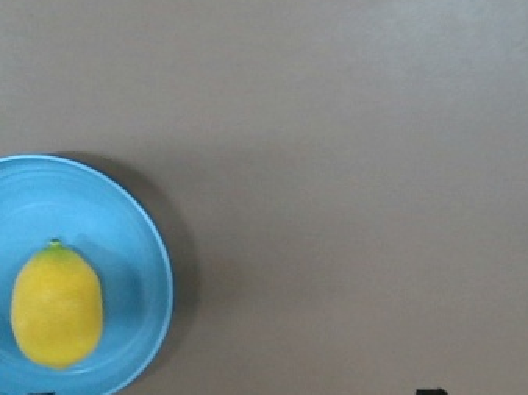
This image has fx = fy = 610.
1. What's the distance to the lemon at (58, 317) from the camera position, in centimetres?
41.5
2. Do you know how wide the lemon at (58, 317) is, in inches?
2.4
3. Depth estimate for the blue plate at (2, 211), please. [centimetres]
46.1
